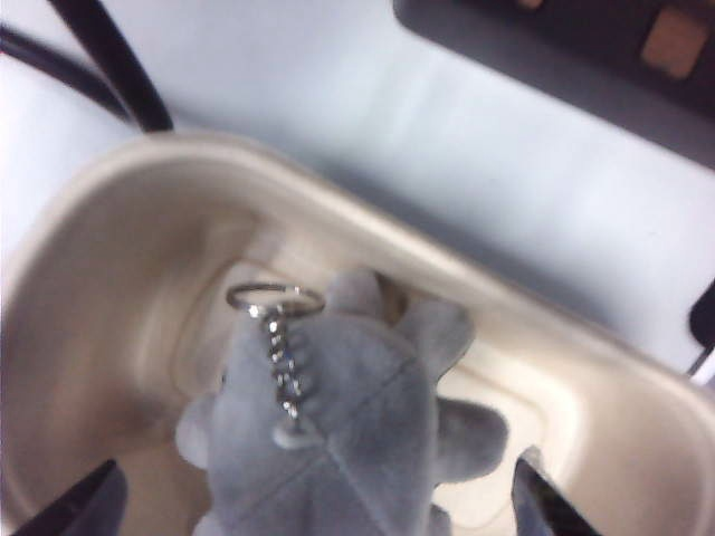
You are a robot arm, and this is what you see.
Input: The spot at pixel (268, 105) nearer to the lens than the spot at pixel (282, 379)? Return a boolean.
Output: false
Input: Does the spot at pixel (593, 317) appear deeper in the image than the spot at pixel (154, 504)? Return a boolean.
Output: true
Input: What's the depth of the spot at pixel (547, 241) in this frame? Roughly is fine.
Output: 16 cm
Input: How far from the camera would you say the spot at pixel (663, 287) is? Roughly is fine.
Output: 17 cm
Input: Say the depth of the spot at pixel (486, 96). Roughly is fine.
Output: 16 cm
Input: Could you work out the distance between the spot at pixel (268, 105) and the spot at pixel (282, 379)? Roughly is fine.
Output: 9 cm
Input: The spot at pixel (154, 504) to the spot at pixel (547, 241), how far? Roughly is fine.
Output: 14 cm
